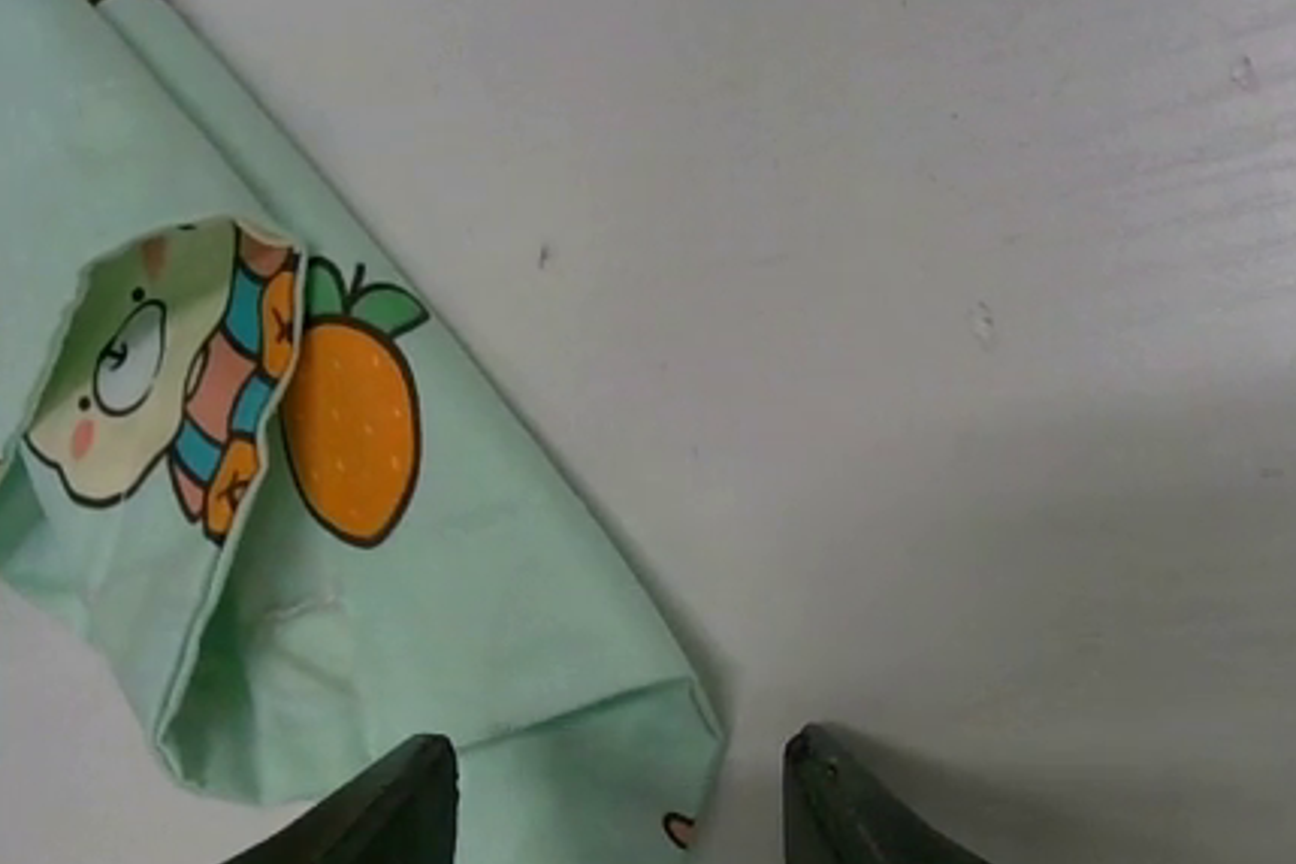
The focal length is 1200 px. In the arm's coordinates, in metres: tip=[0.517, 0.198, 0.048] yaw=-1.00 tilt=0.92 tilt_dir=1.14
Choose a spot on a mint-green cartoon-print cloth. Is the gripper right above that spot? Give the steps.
Mint-green cartoon-print cloth: pixel (55, 333)
Going straight down, the gripper lands at: (650, 740)
Offset right in the picture ≈ -0.099 m
Offset up in the picture ≈ 0.057 m
Picture right, in the arm's axes = (cos(yaw), sin(yaw)) = (cos(-1.00), sin(-1.00)) = (0.540, -0.841)
Picture up, in the arm's axes = (-sin(yaw), cos(yaw)) = (0.841, 0.540)
Move = offset right * picture right + offset up * picture up = -0.099 * (0.540, -0.841) + 0.057 * (0.841, 0.540) = (-0.006, 0.114) m
New position = tip + move = (0.517, 0.198) + (-0.006, 0.114) = (0.511, 0.312) m
Distance to move = sqrt((-0.006)^2 + 0.114^2) = 0.114 m
Lined up (within 0.02 m)? 0.114 >= 0.02, so no
